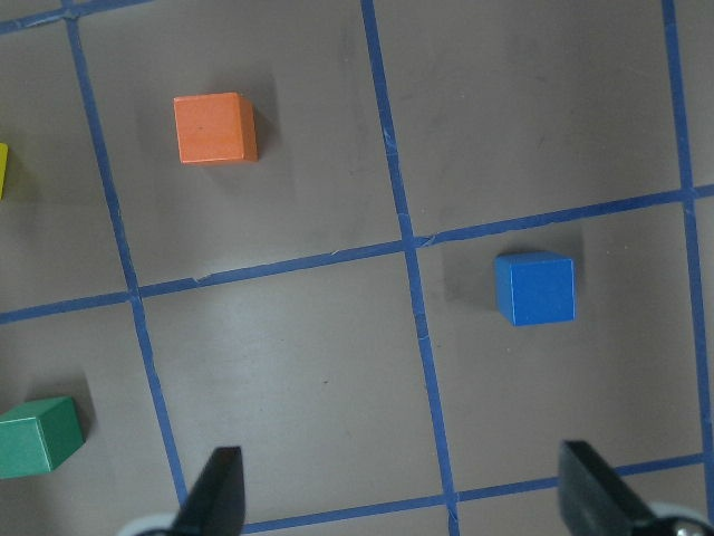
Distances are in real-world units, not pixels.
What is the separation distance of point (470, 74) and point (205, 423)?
38.2 cm

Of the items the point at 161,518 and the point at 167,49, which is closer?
the point at 167,49

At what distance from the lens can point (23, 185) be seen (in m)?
0.443

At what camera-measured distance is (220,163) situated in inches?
17.17

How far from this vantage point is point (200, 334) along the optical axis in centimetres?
45.8

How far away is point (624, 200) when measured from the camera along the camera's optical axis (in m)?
0.433

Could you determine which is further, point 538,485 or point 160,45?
point 538,485

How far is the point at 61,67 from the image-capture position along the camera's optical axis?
1.403ft

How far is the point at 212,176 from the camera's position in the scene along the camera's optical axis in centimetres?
43.8

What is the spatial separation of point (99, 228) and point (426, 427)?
0.337 meters

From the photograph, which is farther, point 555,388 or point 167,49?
point 555,388

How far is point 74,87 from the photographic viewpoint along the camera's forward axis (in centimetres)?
43.0

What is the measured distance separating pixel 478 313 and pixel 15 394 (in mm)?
427

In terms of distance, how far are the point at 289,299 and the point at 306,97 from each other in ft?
0.564

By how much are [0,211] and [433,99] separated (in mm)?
385

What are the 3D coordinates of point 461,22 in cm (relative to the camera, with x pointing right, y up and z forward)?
(7.9, 19.5, 41.6)

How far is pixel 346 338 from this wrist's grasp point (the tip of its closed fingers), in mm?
298

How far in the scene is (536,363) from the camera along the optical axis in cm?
45.5

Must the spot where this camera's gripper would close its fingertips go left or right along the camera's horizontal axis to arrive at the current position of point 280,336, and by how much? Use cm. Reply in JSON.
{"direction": "left", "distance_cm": 8.4}

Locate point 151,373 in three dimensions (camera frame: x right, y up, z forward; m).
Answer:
(-0.191, -0.098, 0.464)

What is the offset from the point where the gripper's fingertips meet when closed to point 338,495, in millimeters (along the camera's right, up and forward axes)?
(-34, -154, 318)

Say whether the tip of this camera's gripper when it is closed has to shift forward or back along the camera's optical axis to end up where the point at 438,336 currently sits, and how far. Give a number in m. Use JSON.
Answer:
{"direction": "forward", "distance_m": 0.294}

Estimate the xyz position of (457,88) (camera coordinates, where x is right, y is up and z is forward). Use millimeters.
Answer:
(77, 144, 423)

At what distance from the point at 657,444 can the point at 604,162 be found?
259 mm

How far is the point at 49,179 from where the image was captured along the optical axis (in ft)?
1.448
